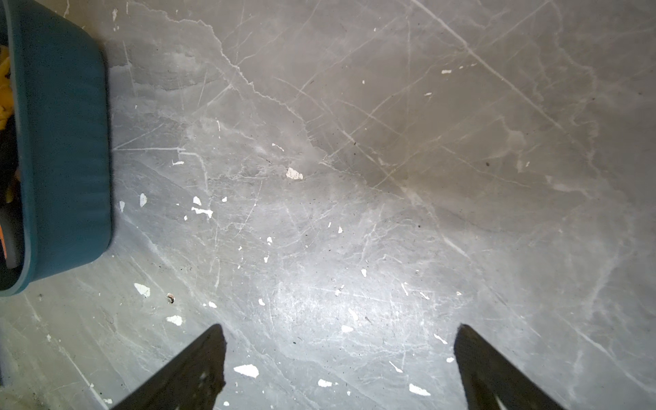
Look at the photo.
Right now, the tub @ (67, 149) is 0.272 m from the gripper tips.
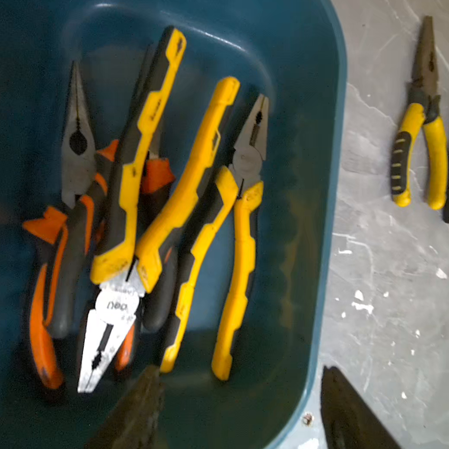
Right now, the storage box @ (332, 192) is 0.102 m from the gripper tips.
